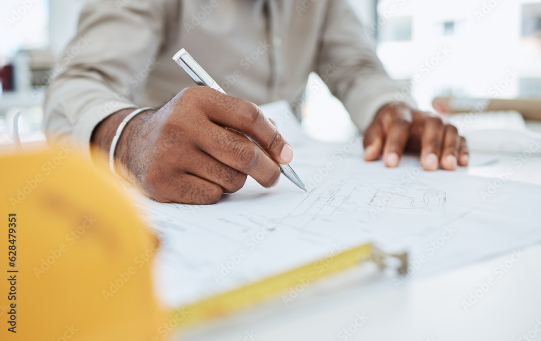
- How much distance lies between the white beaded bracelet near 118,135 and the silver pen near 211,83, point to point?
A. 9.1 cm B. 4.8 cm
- A
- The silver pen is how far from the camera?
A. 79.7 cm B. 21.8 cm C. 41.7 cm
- C
